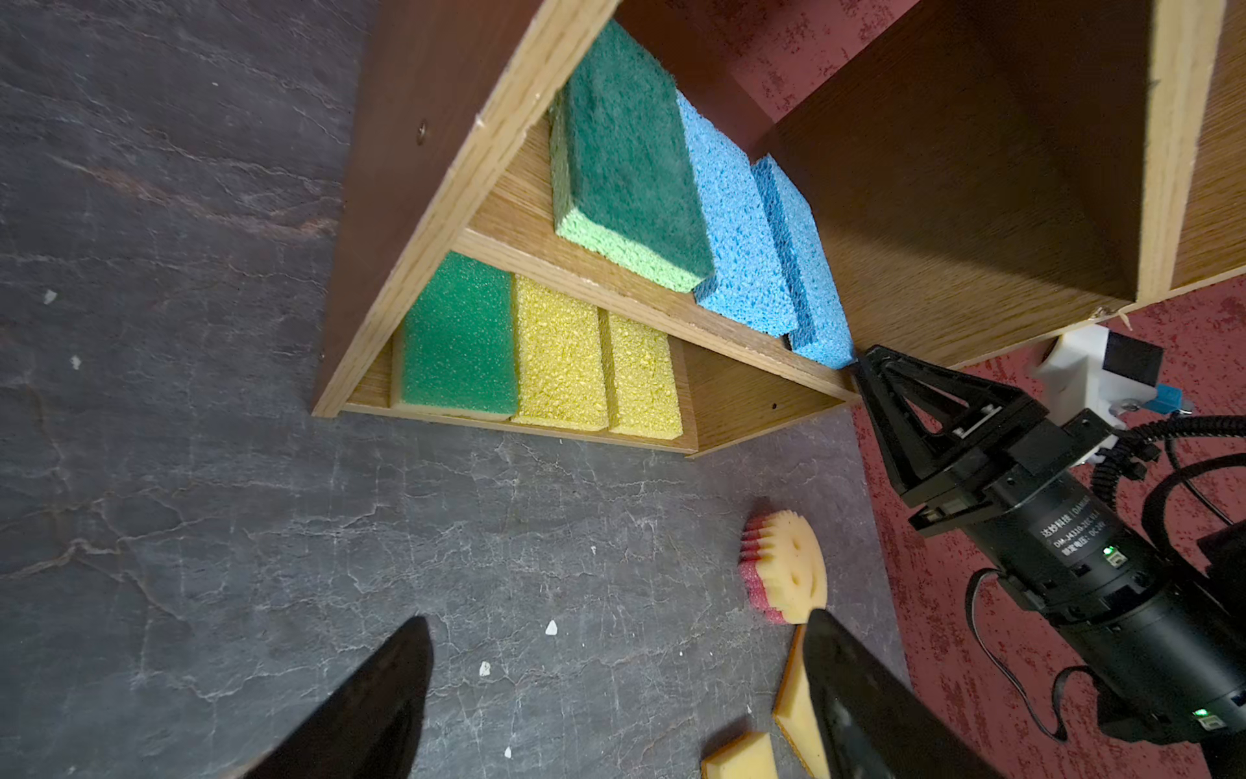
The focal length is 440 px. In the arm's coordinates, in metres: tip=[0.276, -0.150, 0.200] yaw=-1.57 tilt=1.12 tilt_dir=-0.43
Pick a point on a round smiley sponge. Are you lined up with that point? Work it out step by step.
Round smiley sponge: at (790, 566)
Where the gripper would land if lowered vertically: (360, 643)
Gap right in the image ≈ 0.363 m
Gap up in the image ≈ 0.059 m
Image right, in the arm's axes = (cos(yaw), sin(yaw)) = (cos(-1.57), sin(-1.57)) = (0.001, -1.000)
Image up, in the arm's axes = (-sin(yaw), cos(yaw)) = (1.000, 0.001)
Move = gap right · image right + gap up · image up = 0.363 · (0.001, -1.000) + 0.059 · (1.000, 0.001) = (0.059, -0.363) m
Goal = tip + move = (0.276, -0.150) + (0.059, -0.363) = (0.335, -0.513) m
Distance to move = √(0.059² + (-0.363)²) = 0.368 m
Lined up (within 0.02 m)? 0.368 ≥ 0.02, so no
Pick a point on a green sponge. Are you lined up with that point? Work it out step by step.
Green sponge: at (459, 339)
Where the gripper would land if lowered vertically: (360, 643)
Gap right in the image ≈ 0.006 m
Gap up in the image ≈ 0.152 m
Image right, in the arm's axes = (cos(yaw), sin(yaw)) = (cos(-1.57), sin(-1.57)) = (0.001, -1.000)
Image up, in the arm's axes = (-sin(yaw), cos(yaw)) = (1.000, 0.001)
Move = gap right · image right + gap up · image up = 0.006 · (0.001, -1.000) + 0.152 · (1.000, 0.001) = (0.152, -0.006) m
Goal = tip + move = (0.276, -0.150) + (0.152, -0.006) = (0.428, -0.156) m
Distance to move = √(0.152² + (-0.006)²) = 0.152 m
Lined up (within 0.02 m)? 0.152 ≥ 0.02, so no
